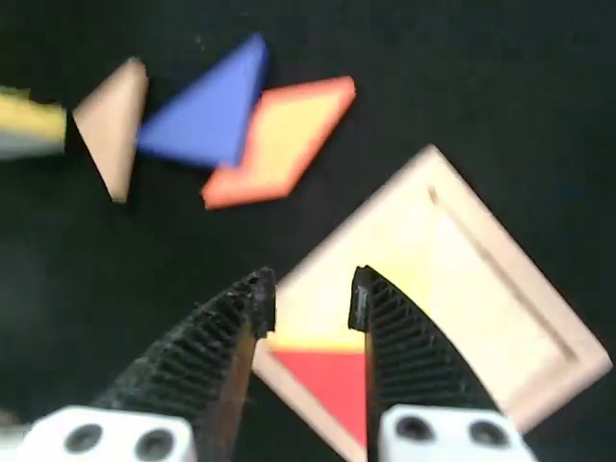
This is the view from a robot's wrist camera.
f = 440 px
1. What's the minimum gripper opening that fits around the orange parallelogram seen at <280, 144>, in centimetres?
Approx. 3.0 cm
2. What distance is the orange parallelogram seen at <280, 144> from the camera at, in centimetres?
Approx. 17.9 cm
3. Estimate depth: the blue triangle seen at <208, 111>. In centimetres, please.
Approx. 17.6 cm
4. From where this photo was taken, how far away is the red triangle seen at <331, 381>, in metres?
Approx. 0.206 m
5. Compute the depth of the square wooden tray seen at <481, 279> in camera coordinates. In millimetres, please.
Approx. 197 mm
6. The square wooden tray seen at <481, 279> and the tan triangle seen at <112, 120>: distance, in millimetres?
Approx. 174 mm
